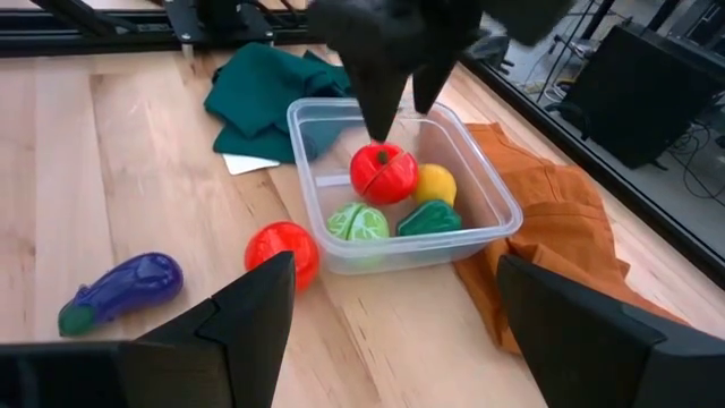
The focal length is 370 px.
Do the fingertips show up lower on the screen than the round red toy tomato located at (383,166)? Yes.
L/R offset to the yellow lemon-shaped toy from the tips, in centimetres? Something like 5.9 cm right.
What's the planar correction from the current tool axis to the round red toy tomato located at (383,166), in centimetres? It's 0.9 cm right and 2.1 cm down in the gripper's frame.
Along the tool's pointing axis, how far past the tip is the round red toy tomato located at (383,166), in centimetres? 21.0 cm or so.
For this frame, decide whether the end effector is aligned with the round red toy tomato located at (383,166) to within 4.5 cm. Yes.
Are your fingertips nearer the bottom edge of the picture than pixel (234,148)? Yes.
